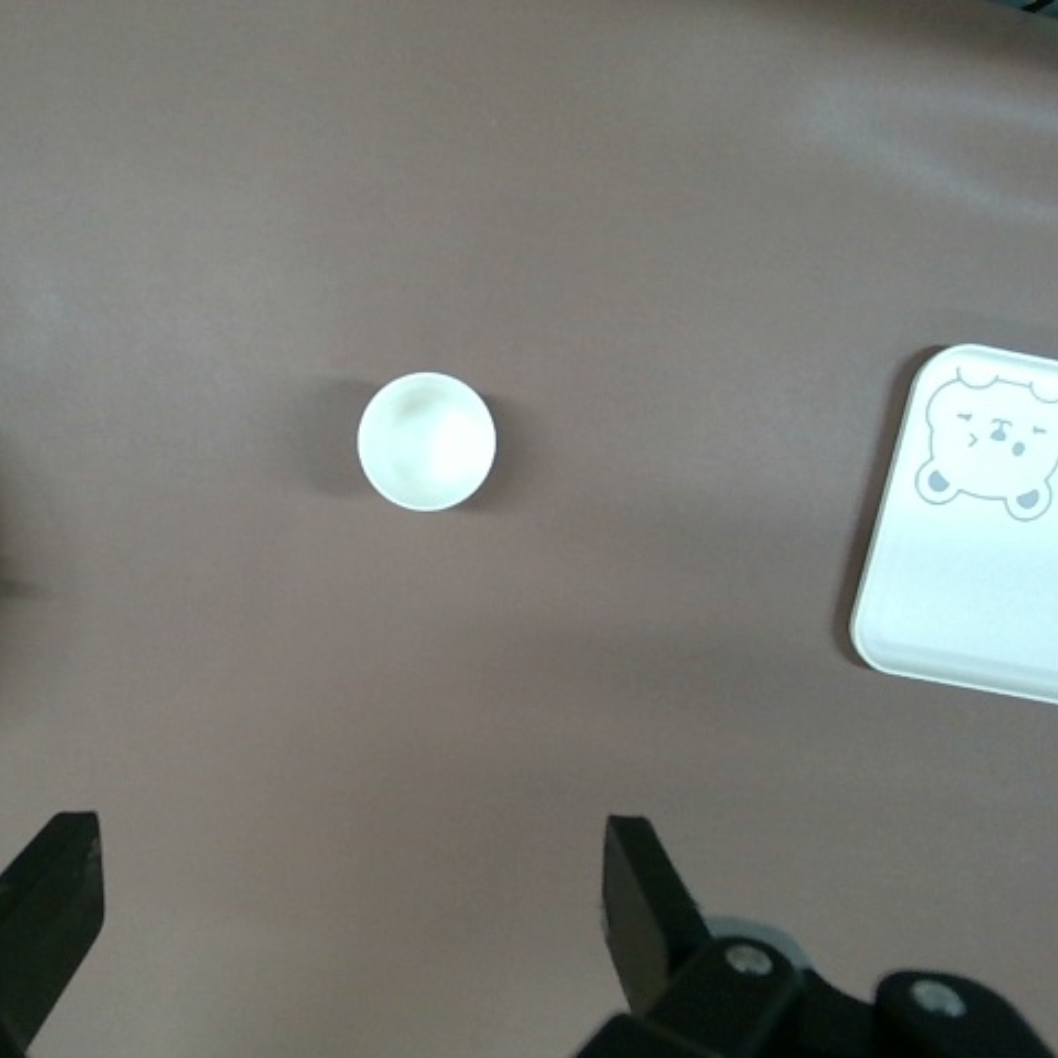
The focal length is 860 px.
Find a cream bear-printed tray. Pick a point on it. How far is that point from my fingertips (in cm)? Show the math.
Where the fingertips would meet: at (352, 861), depth ~ 16.4 cm
Cream bear-printed tray: at (984, 571), depth ~ 57.0 cm
Forward = object depth - fingertip depth = 57.0 - 16.4 = 40.6 cm
Right of the fingertips ~ 40.0 cm
Down from the fingertips ~ -4.0 cm
Total distance = sqrt(forward**2 + right**2 + down**2) = sqrt(40.6**2 + 40.0**2 + (-4.0)**2) = 57.1 cm
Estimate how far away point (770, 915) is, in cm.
60.5
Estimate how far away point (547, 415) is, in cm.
56.2
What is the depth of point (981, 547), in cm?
56.8
